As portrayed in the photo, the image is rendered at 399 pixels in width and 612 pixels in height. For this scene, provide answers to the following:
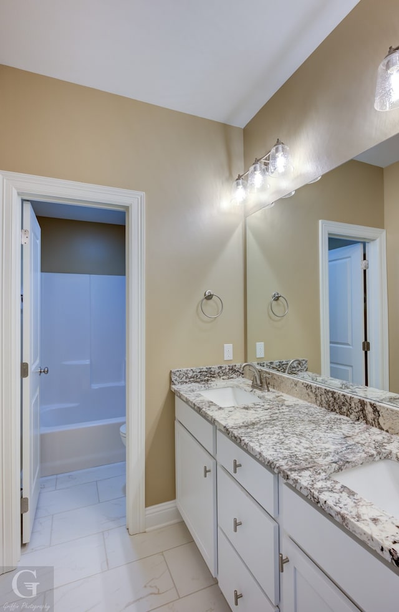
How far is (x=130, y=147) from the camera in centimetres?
186

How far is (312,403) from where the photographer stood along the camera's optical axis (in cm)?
152

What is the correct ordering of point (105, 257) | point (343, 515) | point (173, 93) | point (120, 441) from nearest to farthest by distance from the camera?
1. point (343, 515)
2. point (173, 93)
3. point (120, 441)
4. point (105, 257)

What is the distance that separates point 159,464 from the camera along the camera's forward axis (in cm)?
190

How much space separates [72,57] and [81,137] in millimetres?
361

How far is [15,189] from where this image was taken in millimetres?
1591

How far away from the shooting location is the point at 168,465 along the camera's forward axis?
1919mm

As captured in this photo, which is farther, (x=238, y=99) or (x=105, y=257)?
(x=105, y=257)

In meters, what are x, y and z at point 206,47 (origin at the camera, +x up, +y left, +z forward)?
(1.30, -0.03, 1.52)

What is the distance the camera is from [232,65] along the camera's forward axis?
1.63 m

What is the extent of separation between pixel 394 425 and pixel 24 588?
6.02 feet

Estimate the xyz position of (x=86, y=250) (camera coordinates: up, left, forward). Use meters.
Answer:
(0.60, 1.23, 3.30)

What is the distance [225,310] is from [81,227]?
2.04 meters

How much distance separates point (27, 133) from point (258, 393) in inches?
75.4

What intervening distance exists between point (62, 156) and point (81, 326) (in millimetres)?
2056

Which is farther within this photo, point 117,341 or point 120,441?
point 117,341

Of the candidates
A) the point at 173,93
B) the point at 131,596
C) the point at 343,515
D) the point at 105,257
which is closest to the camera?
the point at 343,515

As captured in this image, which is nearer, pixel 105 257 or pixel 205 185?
pixel 205 185

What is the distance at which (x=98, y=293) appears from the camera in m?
3.43

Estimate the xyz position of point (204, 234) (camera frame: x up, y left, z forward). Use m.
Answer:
(0.49, -0.04, 2.04)

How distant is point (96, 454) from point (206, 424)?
167cm

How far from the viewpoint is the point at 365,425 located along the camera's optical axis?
3.97ft

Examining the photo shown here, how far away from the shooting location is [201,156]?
204cm
